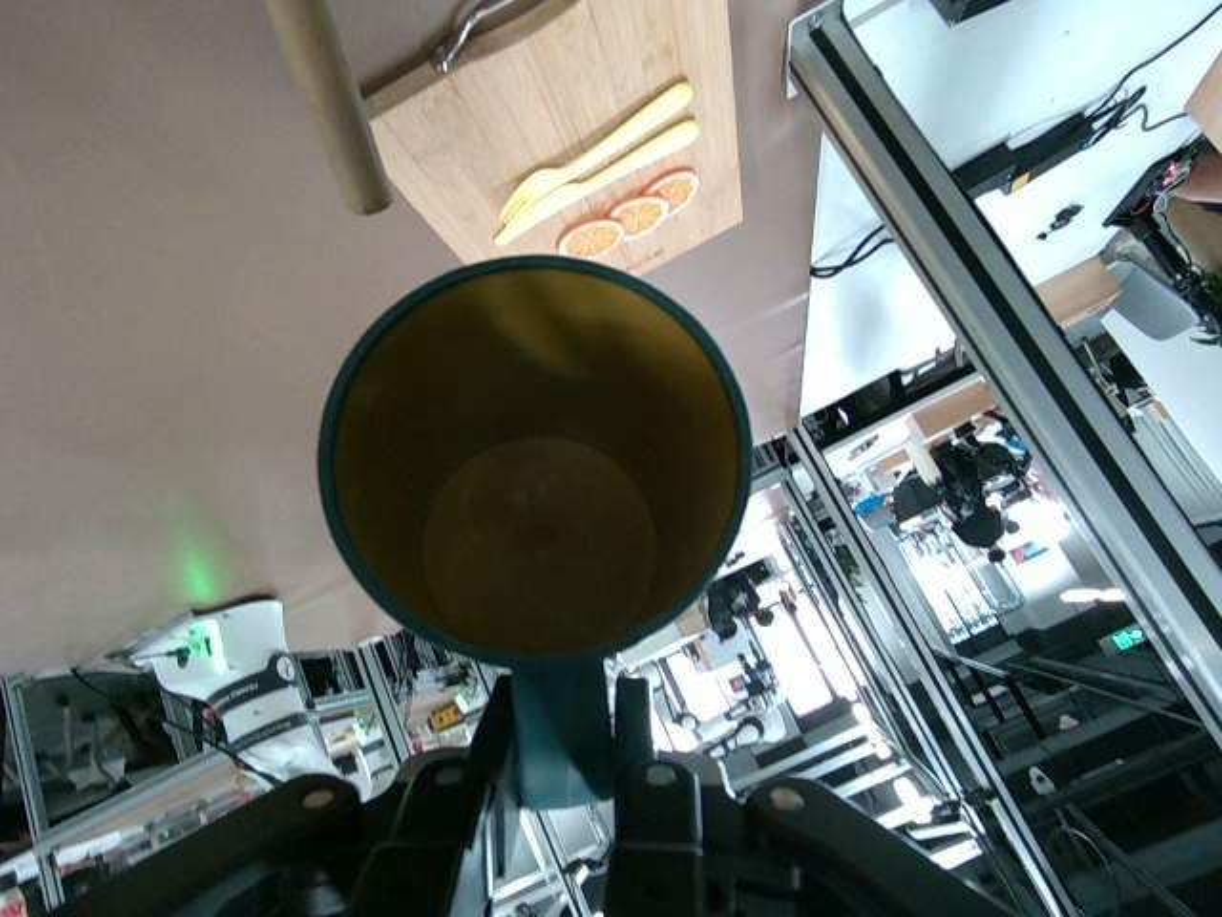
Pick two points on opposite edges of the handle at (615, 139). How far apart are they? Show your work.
True size: about 10.1 cm
Opposite edges: (568, 171), (692, 88)
Size in pixels = sqrt((692 - 568)^2 + (171 - 88)^2) = 149 px
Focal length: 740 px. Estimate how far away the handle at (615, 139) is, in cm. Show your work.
Depth = focal length * true size / size in pixels = 740 * 10.1 / 149 = 50.2 cm
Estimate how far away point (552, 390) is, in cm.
18.2
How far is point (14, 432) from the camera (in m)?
0.550
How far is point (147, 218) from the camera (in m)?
0.434
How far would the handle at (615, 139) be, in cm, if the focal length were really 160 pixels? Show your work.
Depth = focal length * true size / size in pixels = 160 * 10.1 / 149 = 10.8 cm
